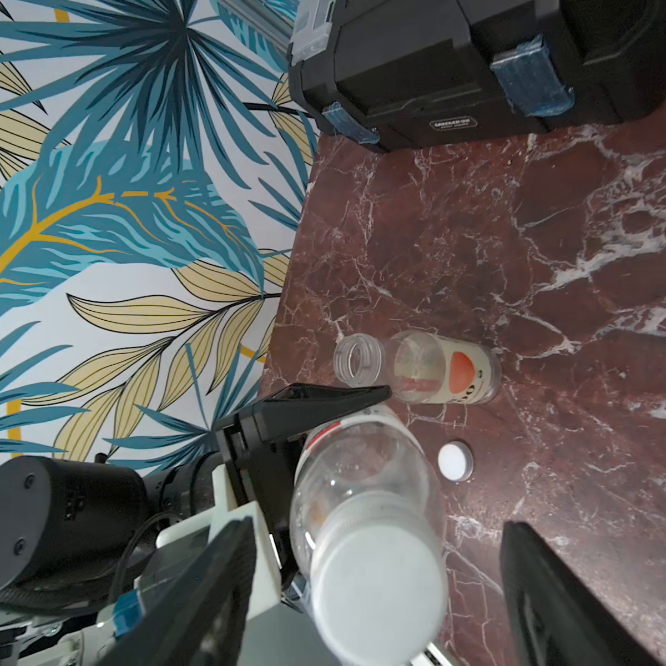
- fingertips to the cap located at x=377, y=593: 1.7 centimetres
